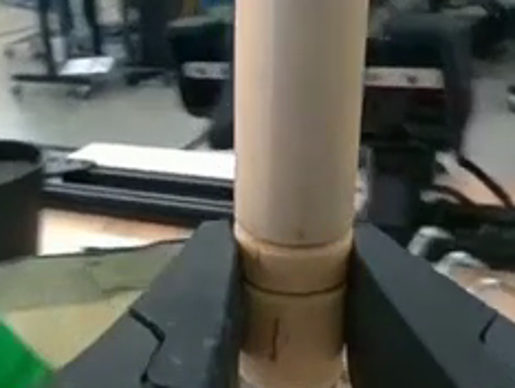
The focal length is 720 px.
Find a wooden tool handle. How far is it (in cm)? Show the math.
Pixel: (304, 58)
Edge pixels: (234, 72), (361, 79)
Size in the image = √((361 − 234)² + (79 − 72)²) = 127 px
True size ≈ 1.6 cm
Depth = focal length × true size ÷ size in the image = 720 × 1.6 ÷ 127 = 9.1 cm
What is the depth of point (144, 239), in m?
0.587
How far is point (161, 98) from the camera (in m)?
4.036
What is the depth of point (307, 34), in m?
0.086
